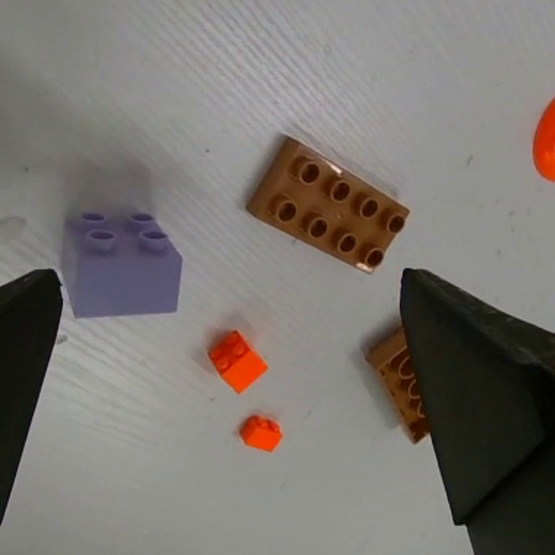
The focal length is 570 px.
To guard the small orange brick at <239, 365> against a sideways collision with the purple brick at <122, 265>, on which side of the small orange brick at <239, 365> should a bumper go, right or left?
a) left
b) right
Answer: a
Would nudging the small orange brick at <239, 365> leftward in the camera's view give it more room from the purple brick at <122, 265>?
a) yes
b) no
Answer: b
